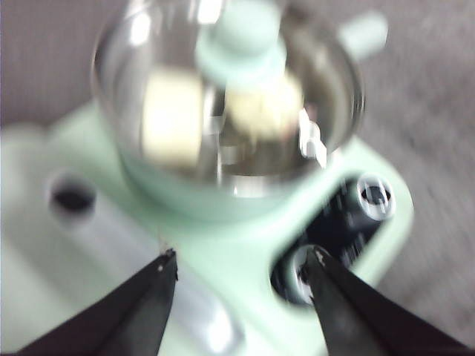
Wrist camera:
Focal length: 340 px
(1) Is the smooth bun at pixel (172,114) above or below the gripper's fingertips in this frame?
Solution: The smooth bun at pixel (172,114) appears above the gripper's fingertips in the frame.
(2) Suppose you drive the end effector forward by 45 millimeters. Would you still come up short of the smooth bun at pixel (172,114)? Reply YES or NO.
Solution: YES.
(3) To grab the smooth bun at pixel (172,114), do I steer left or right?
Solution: From what I can see, left.
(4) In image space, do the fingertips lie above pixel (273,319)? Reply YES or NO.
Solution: YES.
